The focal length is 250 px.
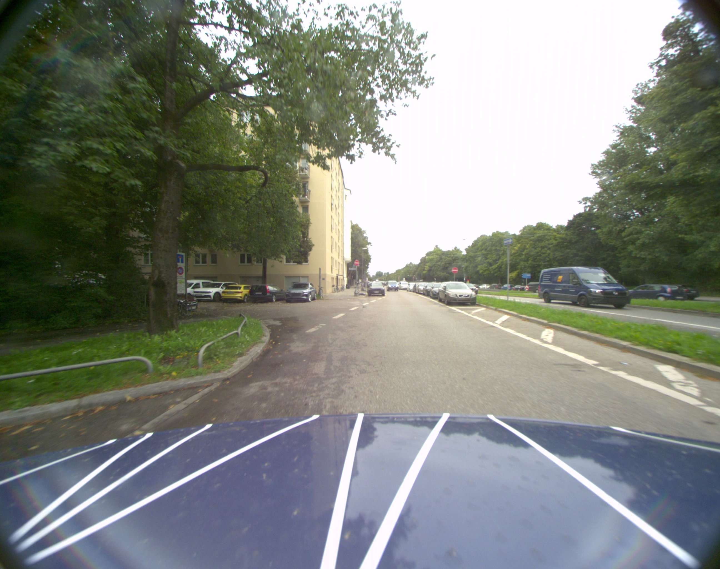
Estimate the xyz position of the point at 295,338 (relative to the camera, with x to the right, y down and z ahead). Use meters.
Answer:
(-2.00, 1.56, 7.67)

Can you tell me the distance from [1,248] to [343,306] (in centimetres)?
1341

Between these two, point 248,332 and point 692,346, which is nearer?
point 692,346

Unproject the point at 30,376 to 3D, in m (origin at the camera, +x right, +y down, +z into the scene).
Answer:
(-4.88, 1.30, 3.72)

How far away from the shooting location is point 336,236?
125 ft

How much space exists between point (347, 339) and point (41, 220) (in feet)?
31.4

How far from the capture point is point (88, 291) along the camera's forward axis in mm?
8810

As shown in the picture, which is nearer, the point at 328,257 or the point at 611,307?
the point at 611,307

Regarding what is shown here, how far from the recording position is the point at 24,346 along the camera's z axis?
6473 mm

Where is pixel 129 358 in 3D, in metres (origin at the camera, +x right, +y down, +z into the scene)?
(-4.31, 1.32, 4.71)

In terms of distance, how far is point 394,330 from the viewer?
328 inches

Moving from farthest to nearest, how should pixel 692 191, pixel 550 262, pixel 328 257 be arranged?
pixel 550 262 > pixel 328 257 > pixel 692 191

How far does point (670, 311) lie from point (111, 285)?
25.2 meters

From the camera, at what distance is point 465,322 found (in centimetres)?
933

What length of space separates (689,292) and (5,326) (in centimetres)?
3763

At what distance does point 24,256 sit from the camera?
299 inches

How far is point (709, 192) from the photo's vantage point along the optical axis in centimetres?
1175

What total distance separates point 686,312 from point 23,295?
26306 millimetres

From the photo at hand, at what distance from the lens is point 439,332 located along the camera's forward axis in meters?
7.83

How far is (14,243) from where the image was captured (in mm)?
7351

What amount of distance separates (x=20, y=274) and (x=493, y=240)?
284 ft

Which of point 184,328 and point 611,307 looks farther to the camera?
point 611,307

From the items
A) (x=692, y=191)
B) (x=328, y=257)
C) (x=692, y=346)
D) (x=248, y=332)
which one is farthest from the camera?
(x=328, y=257)
